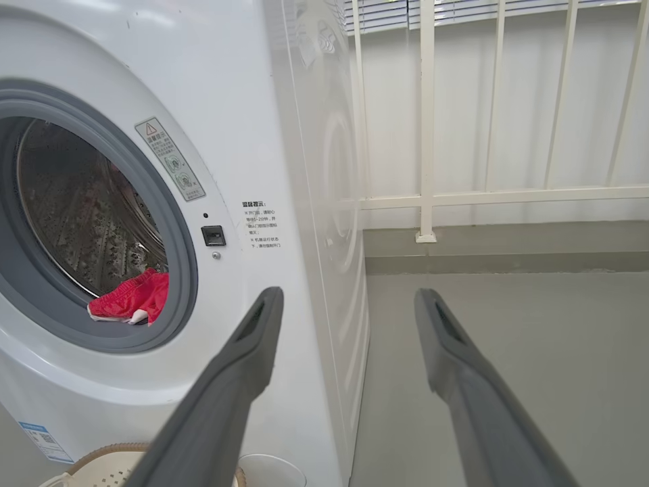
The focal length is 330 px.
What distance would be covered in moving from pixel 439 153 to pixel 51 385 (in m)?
1.230

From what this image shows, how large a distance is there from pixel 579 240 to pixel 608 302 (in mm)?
292

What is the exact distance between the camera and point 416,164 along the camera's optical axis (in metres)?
1.233

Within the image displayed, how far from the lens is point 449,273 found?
1.159 meters

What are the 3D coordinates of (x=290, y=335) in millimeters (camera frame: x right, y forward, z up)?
(-39, 365, -104)

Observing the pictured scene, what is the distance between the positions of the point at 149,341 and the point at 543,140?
1.281 m

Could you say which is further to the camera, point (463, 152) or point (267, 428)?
point (463, 152)

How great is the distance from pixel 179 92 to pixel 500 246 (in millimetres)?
1139

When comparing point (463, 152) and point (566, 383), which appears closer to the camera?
point (566, 383)

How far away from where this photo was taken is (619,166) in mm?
1036

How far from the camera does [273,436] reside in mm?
445

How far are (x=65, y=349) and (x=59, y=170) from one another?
331 millimetres

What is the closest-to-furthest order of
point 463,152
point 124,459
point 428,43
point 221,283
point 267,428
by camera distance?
point 221,283, point 267,428, point 124,459, point 428,43, point 463,152

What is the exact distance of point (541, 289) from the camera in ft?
3.259

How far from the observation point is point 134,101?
317 mm

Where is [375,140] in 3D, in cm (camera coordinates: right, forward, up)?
(18.6, 124.5, 37.7)

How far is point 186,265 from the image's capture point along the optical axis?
0.378 metres

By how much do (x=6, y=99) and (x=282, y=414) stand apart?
1.519 ft

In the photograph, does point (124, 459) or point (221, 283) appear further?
point (124, 459)

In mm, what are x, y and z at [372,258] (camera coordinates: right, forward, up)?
(171, 1183, -56)

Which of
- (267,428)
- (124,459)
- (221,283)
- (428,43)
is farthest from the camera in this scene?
(428,43)

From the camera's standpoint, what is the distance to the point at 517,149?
114.3 cm

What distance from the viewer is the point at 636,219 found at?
119.0 cm
